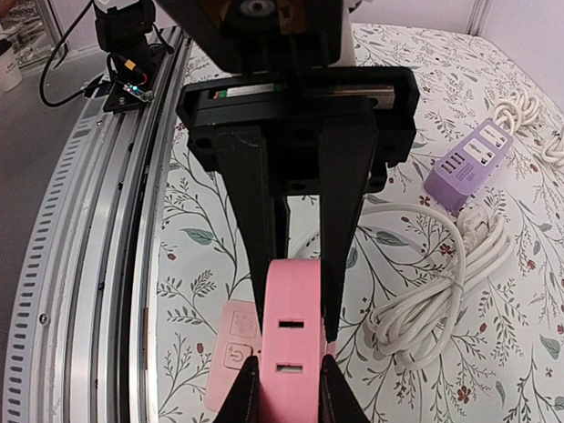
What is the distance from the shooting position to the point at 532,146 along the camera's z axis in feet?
1.17

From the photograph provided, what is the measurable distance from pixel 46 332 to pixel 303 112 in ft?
0.97

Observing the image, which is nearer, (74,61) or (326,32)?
(326,32)

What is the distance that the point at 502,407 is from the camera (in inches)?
7.04

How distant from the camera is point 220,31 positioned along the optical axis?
0.06 meters

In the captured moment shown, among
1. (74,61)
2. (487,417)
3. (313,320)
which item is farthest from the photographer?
(74,61)

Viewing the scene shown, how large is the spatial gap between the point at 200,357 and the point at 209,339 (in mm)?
16

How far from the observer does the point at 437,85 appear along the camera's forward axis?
42.9 cm

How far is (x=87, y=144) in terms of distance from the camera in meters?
0.36

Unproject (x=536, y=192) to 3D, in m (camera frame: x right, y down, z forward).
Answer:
(0.326, -0.024, 0.306)

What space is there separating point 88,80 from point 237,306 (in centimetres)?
54.0

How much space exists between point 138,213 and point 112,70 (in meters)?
0.29

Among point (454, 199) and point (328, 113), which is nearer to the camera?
point (328, 113)

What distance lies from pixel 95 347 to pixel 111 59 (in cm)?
41.5

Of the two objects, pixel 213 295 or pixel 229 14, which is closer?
pixel 229 14

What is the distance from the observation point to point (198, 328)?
23.1 centimetres

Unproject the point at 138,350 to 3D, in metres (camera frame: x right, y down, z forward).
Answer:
(-0.121, 0.117, 0.225)

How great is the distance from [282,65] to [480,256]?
0.783 feet

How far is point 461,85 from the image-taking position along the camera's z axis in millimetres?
436

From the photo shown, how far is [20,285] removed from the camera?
243 mm

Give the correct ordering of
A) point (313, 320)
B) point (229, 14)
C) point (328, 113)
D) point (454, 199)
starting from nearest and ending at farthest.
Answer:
1. point (229, 14)
2. point (313, 320)
3. point (328, 113)
4. point (454, 199)

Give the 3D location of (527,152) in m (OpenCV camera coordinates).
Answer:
(0.356, -0.085, 0.349)

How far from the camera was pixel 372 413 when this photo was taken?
0.19 meters
